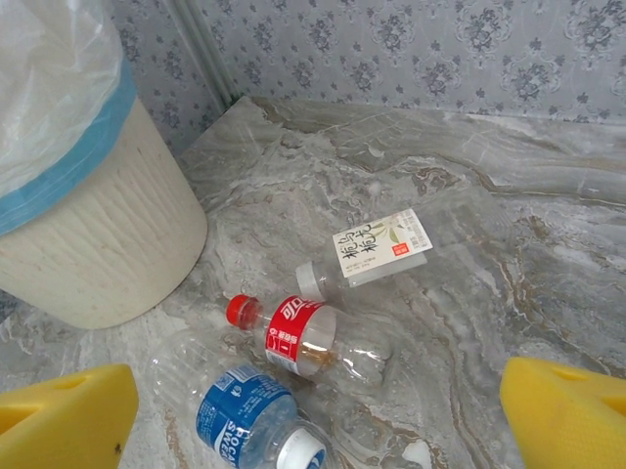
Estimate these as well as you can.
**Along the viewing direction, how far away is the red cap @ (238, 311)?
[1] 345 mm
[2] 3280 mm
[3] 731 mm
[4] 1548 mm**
[1]

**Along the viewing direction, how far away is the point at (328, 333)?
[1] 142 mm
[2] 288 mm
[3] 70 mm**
[2]

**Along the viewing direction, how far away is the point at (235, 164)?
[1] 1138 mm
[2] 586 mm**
[2]

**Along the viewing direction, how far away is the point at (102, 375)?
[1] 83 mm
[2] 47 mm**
[1]

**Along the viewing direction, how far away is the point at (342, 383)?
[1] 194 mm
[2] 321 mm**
[2]

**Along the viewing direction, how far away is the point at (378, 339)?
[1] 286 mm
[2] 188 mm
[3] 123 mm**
[1]

